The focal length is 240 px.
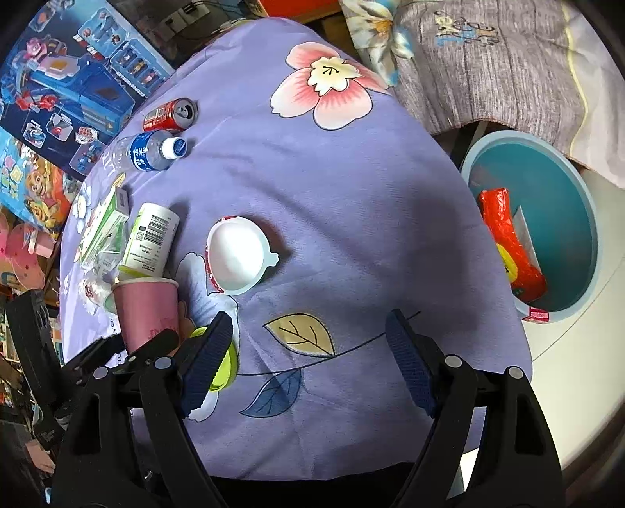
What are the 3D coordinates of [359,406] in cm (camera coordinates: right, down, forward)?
(3.3, 10.1, 13.1)

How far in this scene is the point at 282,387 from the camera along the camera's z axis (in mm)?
151

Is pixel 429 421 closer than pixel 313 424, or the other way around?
pixel 429 421

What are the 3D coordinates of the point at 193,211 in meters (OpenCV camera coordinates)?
(-0.126, -0.043, 0.237)

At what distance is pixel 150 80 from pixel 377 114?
48.1 centimetres

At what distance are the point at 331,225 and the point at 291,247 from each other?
0.034 m

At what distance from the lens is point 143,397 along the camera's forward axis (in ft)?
0.163

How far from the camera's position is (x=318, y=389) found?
0.144 metres

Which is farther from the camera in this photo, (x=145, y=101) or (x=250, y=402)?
(x=145, y=101)

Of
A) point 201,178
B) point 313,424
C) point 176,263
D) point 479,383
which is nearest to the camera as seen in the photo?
point 479,383

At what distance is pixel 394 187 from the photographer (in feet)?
0.529

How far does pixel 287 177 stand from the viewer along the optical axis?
0.661ft

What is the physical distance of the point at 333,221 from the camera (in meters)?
0.172

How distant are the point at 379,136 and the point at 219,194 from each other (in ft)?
0.533

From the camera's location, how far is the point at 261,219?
19.7 cm

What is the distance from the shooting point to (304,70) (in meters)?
0.215

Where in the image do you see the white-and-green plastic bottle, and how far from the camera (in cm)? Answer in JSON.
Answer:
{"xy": [150, 238], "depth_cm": 20.2}

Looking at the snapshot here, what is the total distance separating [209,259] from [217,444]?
0.542 ft
